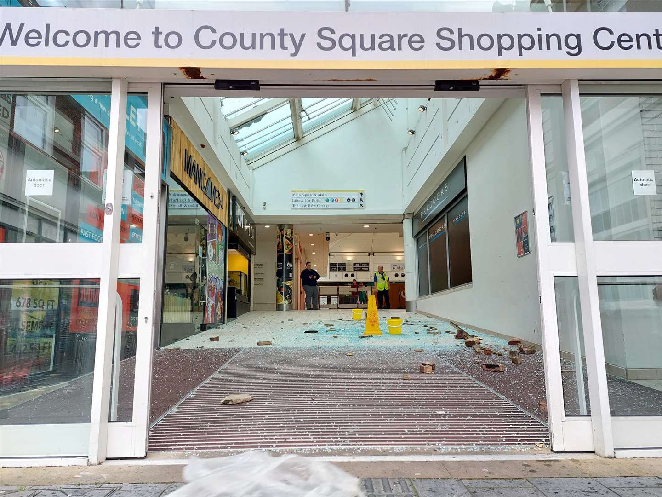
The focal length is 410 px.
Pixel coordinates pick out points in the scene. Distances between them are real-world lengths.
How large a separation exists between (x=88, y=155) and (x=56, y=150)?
23 centimetres

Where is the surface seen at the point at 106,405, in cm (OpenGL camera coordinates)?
(-119, -83, -217)

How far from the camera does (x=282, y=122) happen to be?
1174 centimetres

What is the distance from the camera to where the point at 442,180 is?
9639 millimetres

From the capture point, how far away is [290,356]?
4832 millimetres

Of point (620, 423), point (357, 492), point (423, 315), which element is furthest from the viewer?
point (423, 315)

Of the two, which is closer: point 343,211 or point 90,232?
point 90,232

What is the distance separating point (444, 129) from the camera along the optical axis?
8326 millimetres

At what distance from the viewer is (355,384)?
3.53 meters

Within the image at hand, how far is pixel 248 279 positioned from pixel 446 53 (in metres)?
13.6

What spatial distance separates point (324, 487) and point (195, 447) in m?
1.16

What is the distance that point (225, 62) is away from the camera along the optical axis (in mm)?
2233

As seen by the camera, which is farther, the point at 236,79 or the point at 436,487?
the point at 236,79

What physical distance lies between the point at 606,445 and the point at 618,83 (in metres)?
2.06

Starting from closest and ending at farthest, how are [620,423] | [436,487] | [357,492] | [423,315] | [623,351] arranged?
1. [357,492]
2. [436,487]
3. [620,423]
4. [623,351]
5. [423,315]

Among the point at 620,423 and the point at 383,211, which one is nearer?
the point at 620,423

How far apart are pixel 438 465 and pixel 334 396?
1263 mm

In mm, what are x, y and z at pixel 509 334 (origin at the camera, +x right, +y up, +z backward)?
(2514, -1209, -5737)

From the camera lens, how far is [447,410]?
2.81 metres

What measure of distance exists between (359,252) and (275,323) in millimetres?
13698

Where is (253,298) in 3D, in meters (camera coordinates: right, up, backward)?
(-3.40, -2.21, -17.85)

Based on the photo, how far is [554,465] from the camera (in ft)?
6.64

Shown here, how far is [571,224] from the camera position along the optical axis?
2407 millimetres
